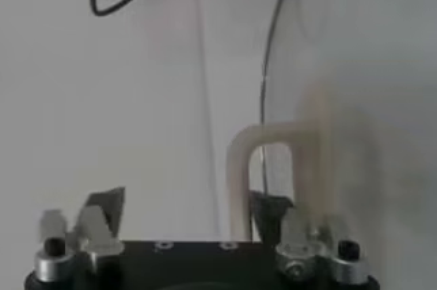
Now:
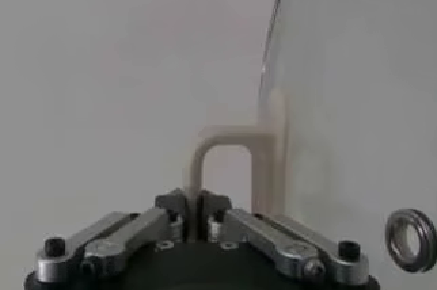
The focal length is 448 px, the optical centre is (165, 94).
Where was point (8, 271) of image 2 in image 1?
out of view
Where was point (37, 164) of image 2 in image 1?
out of view
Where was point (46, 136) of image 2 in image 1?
out of view
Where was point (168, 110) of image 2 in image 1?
out of view
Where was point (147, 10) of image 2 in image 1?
out of view
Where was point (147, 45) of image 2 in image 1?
out of view
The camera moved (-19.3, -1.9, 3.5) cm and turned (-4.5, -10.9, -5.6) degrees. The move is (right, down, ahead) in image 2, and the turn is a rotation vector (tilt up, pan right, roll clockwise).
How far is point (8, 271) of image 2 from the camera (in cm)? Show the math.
Same point in image 1: out of view, so can't triangulate
Depth: about 55.8 cm
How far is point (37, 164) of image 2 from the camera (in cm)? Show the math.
Same point in image 1: out of view, so can't triangulate
Depth: about 55.2 cm
